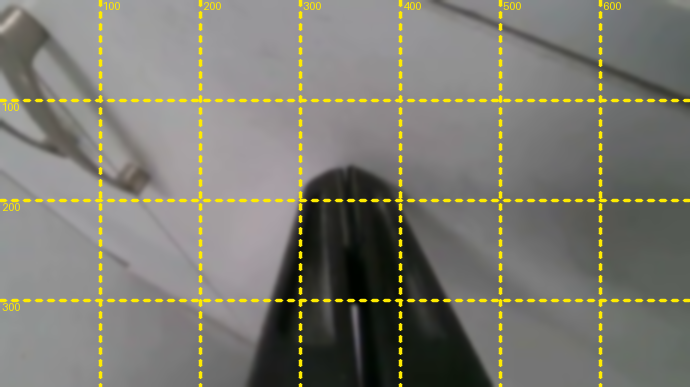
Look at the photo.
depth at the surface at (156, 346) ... 0.883 m.
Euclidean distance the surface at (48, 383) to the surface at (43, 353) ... 0.054 m.
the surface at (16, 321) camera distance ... 0.896 m.
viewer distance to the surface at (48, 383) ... 0.865 m.
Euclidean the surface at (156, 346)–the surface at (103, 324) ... 0.111 m.
